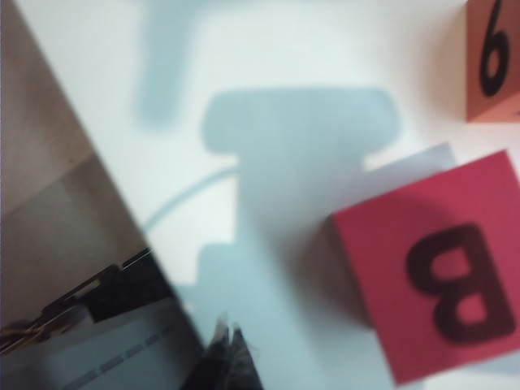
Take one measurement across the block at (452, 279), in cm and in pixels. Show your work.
Real size ≈ 4.8 cm
Edge pixels: (418, 182), (481, 359)
Apparent size = √((481 - 418)² + (359 - 182)²) = 188 px
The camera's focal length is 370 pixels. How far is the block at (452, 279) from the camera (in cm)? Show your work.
Distance = focal length · real size / apparent size = 370 · 4.8 / 188 = 9.4 cm
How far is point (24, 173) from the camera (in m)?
1.040
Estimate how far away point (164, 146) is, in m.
0.171
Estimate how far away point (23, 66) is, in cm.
105.7
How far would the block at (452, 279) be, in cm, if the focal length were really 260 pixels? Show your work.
Distance = focal length · real size / apparent size = 260 · 4.8 / 188 = 6.6 cm
